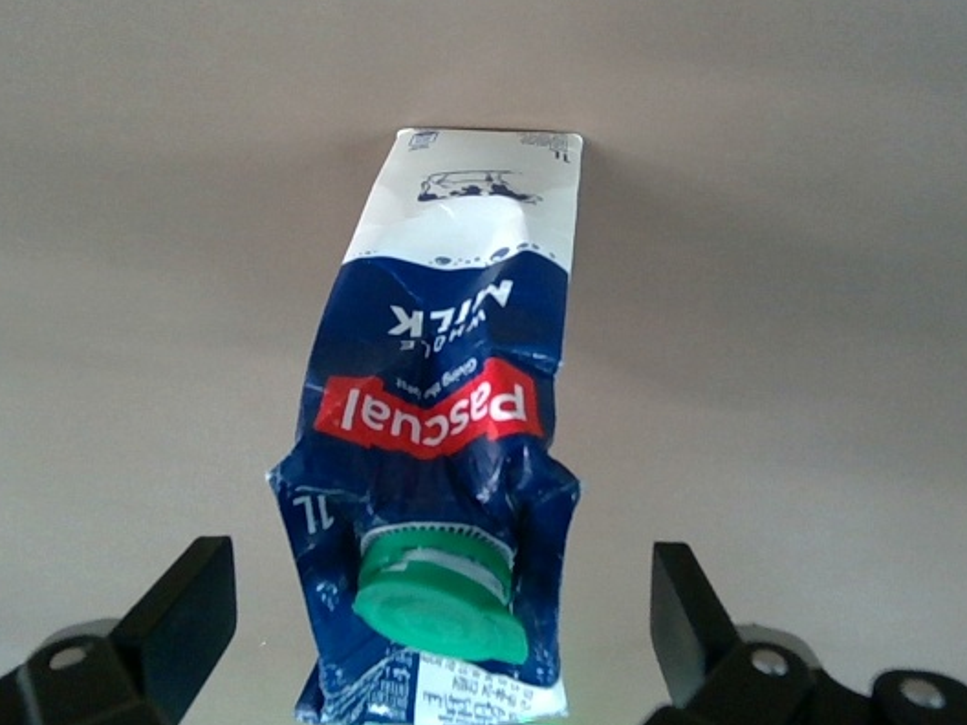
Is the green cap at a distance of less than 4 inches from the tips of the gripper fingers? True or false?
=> true
